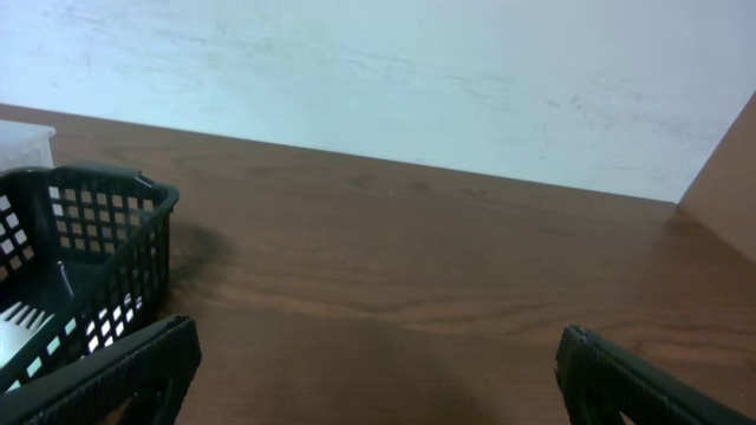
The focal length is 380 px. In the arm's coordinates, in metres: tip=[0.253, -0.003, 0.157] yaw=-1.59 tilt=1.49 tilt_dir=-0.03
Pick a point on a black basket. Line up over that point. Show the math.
Black basket: at (85, 214)
Going straight down, the gripper lands: below the image
Offset right in the image ≈ -0.228 m
Offset up in the image ≈ 0.201 m
Image right, in the arm's axes = (cos(yaw), sin(yaw)) = (cos(-1.59), sin(-1.59)) = (-0.019, -1.000)
Image up, in the arm's axes = (-sin(yaw), cos(yaw)) = (1.000, -0.019)
Move = offset right * image right + offset up * image up = -0.228 * (-0.019, -1.000) + 0.201 * (1.000, -0.019) = (0.205, 0.224) m
Target = tip + move = (0.253, -0.003) + (0.205, 0.224) = (0.458, 0.221) m
Length of the move = sqrt(0.205^2 + 0.224^2) = 0.304 m
Lined up before moving (within 0.02 m)? 0.304 >= 0.02, so no
